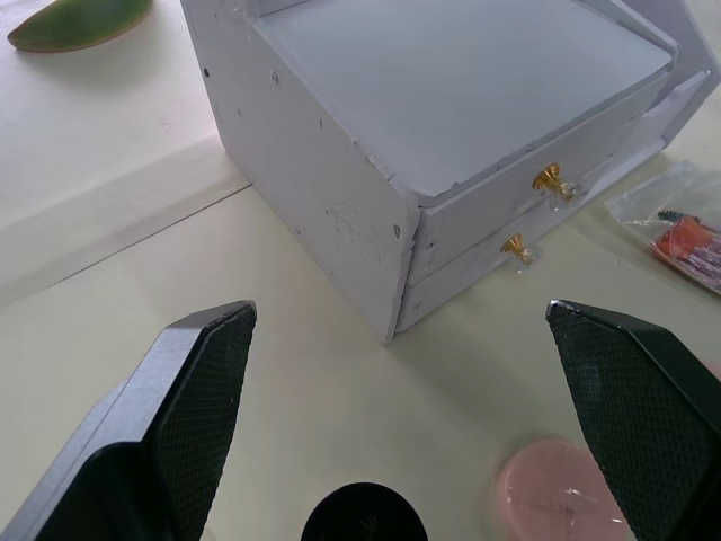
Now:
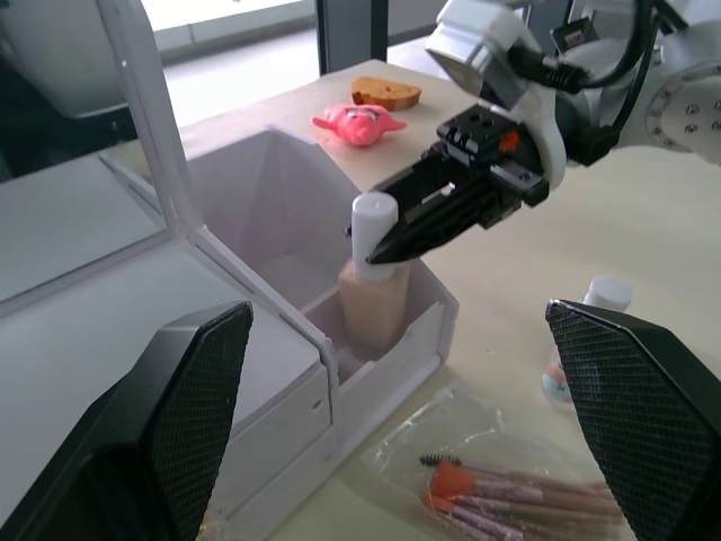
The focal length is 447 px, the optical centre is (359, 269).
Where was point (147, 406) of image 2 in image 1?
on the gripper
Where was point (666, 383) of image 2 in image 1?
on the gripper
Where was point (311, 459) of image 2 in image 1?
[588, 179]
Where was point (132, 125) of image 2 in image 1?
out of view
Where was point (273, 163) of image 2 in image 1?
out of view
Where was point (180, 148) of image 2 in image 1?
out of view
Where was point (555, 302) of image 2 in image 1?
on the gripper
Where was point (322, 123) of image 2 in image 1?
out of view
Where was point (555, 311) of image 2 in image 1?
on the gripper
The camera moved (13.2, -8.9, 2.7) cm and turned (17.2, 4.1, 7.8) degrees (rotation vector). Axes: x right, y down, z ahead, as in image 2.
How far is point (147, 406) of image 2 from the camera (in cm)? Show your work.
Same point in image 1: it moves with the camera, so can't triangulate
Depth ≈ 6.0 cm
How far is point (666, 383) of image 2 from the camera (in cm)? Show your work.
Same point in image 1: it moves with the camera, so can't triangulate
Depth ≈ 6.4 cm
